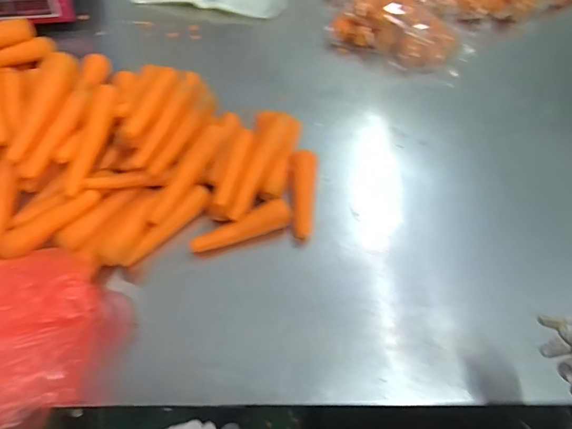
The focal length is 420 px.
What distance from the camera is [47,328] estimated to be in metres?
0.527

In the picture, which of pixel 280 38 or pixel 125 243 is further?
pixel 280 38

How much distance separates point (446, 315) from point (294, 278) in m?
0.227

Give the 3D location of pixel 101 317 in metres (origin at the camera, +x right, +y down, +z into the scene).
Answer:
(-0.253, 0.141, 0.577)

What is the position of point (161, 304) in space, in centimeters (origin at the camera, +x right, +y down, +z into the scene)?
(-17.9, 13.0, 60.6)

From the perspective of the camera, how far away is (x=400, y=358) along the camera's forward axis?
22.95 inches

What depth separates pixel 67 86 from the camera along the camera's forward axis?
663 mm

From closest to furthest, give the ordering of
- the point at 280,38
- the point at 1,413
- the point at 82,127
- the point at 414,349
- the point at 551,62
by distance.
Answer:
the point at 1,413 < the point at 414,349 < the point at 82,127 < the point at 551,62 < the point at 280,38

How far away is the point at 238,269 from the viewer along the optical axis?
2.089 feet

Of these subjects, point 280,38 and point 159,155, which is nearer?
point 159,155

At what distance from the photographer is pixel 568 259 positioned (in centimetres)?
76.3

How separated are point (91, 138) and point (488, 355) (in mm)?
664

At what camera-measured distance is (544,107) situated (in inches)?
31.80

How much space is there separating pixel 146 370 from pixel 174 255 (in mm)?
162

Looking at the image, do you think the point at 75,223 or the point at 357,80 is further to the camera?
the point at 357,80

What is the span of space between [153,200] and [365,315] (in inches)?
14.30

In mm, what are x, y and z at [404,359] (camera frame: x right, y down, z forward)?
(165, 201, 581)

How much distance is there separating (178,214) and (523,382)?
21.13 inches

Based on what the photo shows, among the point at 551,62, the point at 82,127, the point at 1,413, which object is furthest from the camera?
the point at 551,62

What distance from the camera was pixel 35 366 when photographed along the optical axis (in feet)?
1.635

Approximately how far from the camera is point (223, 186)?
632 millimetres

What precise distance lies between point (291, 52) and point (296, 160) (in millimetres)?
362

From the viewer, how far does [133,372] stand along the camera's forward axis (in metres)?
0.552
